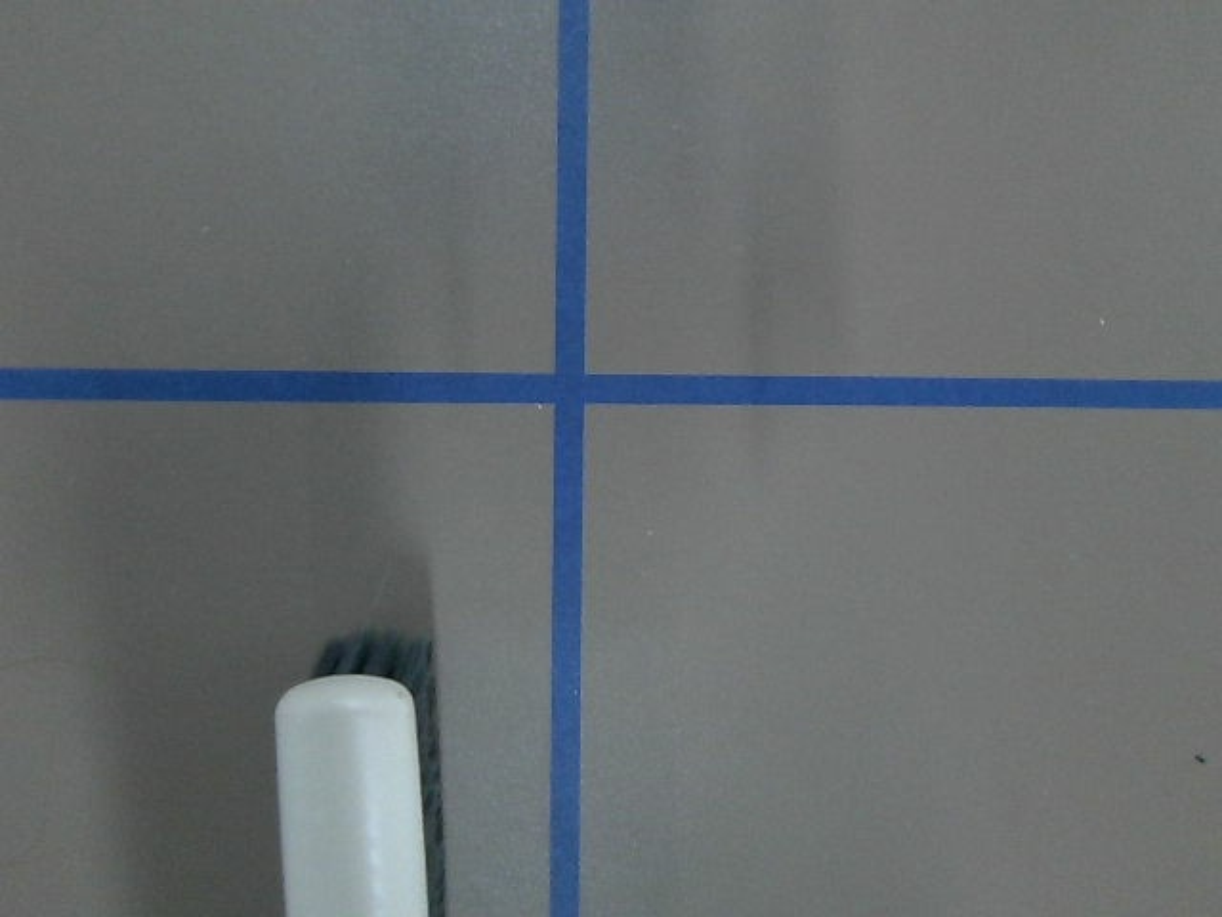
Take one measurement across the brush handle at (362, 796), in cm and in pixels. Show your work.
Real size ~ 3.7 cm
Edge pixels: (278, 801), (420, 793)
Apparent size = sqrt((420 - 278)**2 + (801 - 793)**2) = 142 px
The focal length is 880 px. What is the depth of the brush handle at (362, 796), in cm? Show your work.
Distance = focal length * real size / apparent size = 880 * 3.7 / 142 = 22.9 cm
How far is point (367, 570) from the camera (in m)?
0.291
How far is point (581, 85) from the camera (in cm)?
28.8
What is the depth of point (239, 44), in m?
0.279
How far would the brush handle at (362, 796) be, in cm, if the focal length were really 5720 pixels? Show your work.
Distance = focal length * real size / apparent size = 5720 * 3.7 / 142 = 149.0 cm
